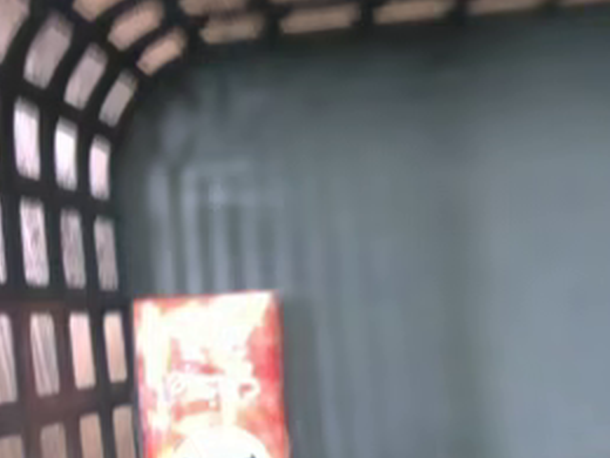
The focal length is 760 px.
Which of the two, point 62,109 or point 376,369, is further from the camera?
point 376,369

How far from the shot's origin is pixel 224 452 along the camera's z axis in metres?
0.307

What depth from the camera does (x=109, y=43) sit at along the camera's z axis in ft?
0.968

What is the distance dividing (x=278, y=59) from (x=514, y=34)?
9.9 cm

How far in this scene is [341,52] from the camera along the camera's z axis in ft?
1.071

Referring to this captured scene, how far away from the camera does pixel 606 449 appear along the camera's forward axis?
0.951ft

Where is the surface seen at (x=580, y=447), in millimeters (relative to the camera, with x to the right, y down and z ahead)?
(112, 89, 292)

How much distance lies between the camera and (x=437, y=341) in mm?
307

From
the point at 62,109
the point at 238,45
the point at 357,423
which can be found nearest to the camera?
the point at 62,109

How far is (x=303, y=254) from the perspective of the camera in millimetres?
320

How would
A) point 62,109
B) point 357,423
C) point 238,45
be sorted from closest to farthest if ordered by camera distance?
point 62,109
point 357,423
point 238,45

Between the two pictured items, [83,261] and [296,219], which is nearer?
[83,261]

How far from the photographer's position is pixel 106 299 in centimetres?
30.8

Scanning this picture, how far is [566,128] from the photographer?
0.313 metres

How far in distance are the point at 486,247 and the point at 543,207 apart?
29mm

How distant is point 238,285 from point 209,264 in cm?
1.4

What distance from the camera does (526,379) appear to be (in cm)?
30.0

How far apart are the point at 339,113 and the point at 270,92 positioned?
0.029 m

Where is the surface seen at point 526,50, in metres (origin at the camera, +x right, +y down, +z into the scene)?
(0.094, -0.075, 0.317)

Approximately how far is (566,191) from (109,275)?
0.187 m

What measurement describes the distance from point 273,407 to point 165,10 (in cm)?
15.5

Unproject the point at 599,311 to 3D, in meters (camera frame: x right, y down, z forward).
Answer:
(0.122, 0.034, 0.300)

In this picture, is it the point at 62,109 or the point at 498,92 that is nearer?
the point at 62,109
